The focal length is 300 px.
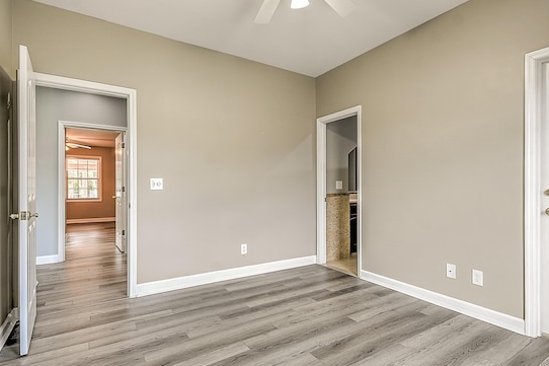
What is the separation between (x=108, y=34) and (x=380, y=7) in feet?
8.33

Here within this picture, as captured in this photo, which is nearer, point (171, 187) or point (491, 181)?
point (491, 181)

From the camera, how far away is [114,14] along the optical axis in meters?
2.90

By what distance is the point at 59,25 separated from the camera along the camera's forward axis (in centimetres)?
282

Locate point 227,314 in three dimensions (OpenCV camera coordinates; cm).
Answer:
(-40, 114, 264)

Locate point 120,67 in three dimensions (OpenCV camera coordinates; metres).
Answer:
(-1.51, -1.13, 3.09)

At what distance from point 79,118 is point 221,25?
3.08 m

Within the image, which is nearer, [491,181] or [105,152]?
[491,181]

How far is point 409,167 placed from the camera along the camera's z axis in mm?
3021

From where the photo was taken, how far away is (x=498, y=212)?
2300 mm

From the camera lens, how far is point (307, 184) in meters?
4.28

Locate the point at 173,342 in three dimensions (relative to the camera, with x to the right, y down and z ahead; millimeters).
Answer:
(-718, 1143, 2200)

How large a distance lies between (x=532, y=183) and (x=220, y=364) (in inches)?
98.1

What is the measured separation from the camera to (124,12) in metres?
2.86

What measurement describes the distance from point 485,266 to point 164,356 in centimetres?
252

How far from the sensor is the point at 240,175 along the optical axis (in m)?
3.76

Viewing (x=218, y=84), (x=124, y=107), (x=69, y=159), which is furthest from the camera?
(x=69, y=159)

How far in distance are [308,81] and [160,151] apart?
7.45 ft

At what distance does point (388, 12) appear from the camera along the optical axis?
270 centimetres

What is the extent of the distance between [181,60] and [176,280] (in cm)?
239

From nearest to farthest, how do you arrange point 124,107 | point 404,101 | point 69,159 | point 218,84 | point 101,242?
point 404,101
point 218,84
point 124,107
point 101,242
point 69,159

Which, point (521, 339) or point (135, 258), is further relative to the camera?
point (135, 258)

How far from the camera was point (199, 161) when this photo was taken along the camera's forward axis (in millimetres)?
3492
